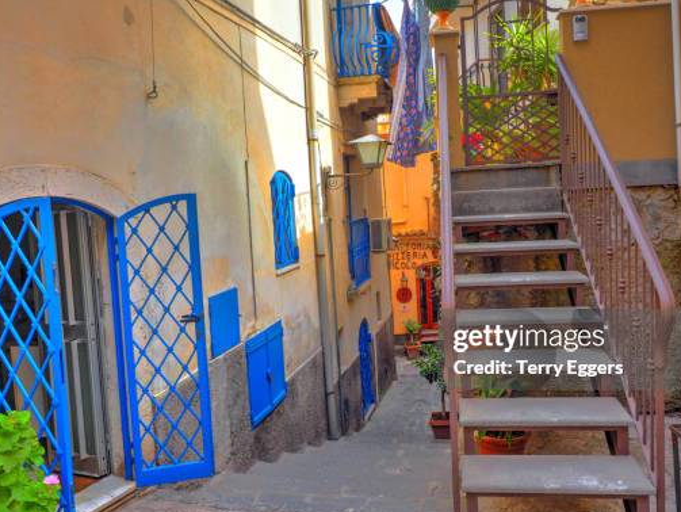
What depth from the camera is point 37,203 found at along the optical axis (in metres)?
4.24

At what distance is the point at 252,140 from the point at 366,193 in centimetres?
688

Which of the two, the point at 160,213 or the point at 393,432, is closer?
the point at 160,213

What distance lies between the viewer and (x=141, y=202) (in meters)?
5.36

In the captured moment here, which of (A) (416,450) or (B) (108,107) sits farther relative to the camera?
(A) (416,450)

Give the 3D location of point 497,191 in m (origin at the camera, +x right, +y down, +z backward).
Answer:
(1.33, -0.55, -6.28)

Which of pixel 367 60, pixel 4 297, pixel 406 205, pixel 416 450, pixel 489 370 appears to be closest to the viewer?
pixel 489 370

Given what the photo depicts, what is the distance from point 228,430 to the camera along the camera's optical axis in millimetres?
6488

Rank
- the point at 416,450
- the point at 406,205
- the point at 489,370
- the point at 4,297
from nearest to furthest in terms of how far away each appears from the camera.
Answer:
the point at 489,370 < the point at 4,297 < the point at 416,450 < the point at 406,205

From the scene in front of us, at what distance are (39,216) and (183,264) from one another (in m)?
1.66

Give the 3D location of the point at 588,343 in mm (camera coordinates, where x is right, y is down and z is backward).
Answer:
(1652, 582, -4926)

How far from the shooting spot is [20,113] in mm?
4189

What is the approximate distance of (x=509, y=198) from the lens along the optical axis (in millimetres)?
6281

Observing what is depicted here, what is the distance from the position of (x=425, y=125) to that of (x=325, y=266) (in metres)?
2.41

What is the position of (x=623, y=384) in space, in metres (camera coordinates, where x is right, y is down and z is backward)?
(1.60, 0.72, -4.18)

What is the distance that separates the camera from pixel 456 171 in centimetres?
655

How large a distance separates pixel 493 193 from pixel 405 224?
47.8 ft

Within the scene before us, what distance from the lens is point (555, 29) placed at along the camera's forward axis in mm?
9681

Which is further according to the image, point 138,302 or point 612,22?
point 612,22

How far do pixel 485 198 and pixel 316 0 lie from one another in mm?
5571

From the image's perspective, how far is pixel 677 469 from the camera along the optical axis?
3.80 m

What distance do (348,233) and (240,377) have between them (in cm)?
556

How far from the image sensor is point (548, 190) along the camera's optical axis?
623 centimetres
